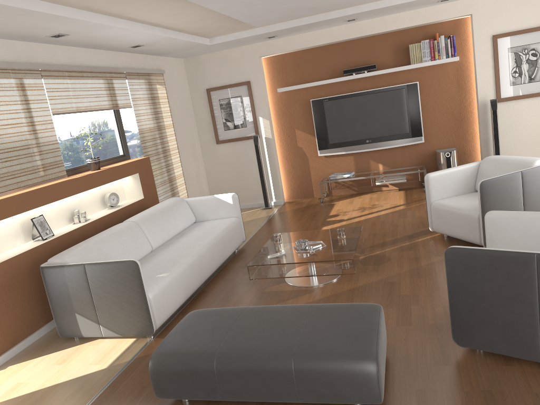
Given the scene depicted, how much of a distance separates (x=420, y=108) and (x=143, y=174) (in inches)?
158

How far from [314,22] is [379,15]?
3.21 ft

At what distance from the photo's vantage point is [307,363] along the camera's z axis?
2360 mm

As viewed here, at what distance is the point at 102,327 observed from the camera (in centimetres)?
362

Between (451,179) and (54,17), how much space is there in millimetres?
3883

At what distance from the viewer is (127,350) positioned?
3.47 m

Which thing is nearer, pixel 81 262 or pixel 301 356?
pixel 301 356

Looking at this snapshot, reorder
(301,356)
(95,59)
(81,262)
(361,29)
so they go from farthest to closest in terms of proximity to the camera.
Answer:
(361,29) > (95,59) > (81,262) > (301,356)

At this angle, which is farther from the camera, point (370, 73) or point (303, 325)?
point (370, 73)

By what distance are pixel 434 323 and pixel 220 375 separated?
150 centimetres

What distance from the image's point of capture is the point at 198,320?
294 cm

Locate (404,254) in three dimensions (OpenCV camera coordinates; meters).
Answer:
(1.28, 0.49, 4.45)

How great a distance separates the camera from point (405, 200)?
21.3 ft

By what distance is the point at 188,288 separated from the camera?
4.07 m

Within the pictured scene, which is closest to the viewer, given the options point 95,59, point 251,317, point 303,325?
point 303,325

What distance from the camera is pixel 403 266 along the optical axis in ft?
13.7

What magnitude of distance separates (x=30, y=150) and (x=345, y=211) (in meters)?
3.94

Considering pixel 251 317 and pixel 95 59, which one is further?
pixel 95 59

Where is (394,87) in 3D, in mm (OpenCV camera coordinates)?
(1813, -1674, 6826)

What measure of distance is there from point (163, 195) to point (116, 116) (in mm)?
1205

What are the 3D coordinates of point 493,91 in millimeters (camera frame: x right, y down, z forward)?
(3037, -1509, 6359)

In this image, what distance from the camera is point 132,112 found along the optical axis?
6320 mm

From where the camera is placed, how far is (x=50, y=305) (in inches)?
146
